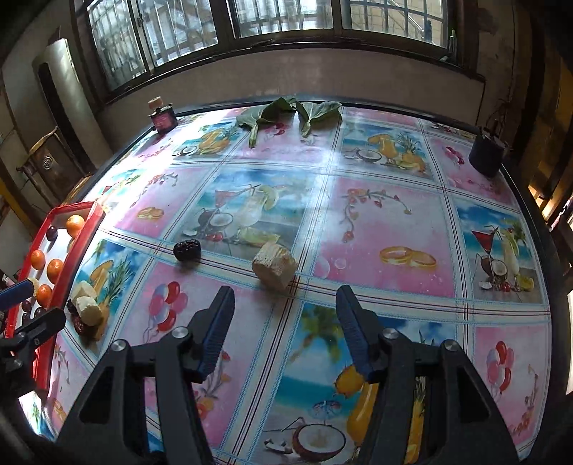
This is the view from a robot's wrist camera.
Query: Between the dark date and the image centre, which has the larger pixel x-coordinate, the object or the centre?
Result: The centre.
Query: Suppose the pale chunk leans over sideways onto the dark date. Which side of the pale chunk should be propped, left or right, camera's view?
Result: Left.
